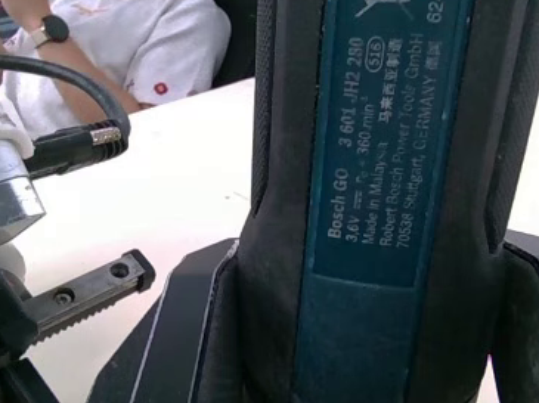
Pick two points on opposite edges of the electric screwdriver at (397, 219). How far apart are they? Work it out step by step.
Real span: about 3.2 cm
Edge pixels: (251, 210), (505, 226)
Apparent span = sqrt((505 - 251)^2 + (226 - 210)^2) = 255 px
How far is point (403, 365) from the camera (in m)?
0.076
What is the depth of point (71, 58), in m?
0.907
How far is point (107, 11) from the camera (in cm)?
99.4
